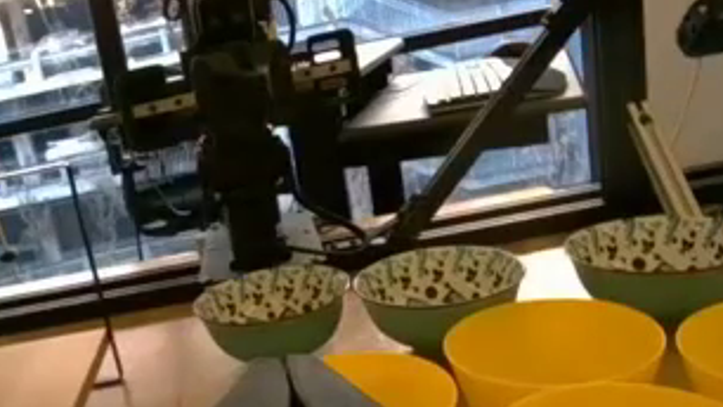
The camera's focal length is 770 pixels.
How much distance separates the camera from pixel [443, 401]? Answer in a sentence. Relative to the camera, pixel [443, 401] sits at a depth of 43.0 cm.
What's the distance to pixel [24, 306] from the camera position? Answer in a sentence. Measured from the camera, pixel [24, 306] is 76.0 cm away.
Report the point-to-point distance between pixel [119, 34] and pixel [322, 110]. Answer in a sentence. Measured point to point, pixel [119, 34] and pixel [322, 110] are 42.9 cm apart.
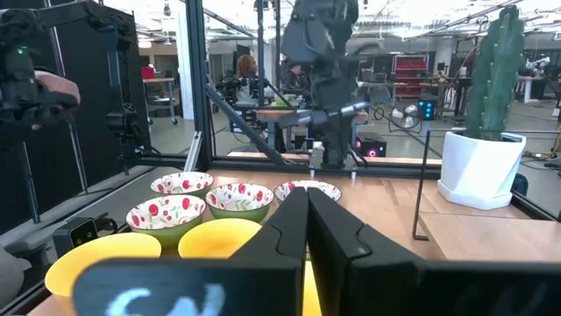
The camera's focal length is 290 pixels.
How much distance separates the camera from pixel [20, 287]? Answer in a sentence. Relative to the camera, pixel [20, 287] sits at a depth of 35.1 cm.
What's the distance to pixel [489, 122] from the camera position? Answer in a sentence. Measured from the camera, pixel [489, 122] is 52.4 cm away.
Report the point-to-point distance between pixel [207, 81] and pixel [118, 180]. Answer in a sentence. Measured point to point, pixel [207, 81] and pixel [118, 180] are 251.3 cm apart.
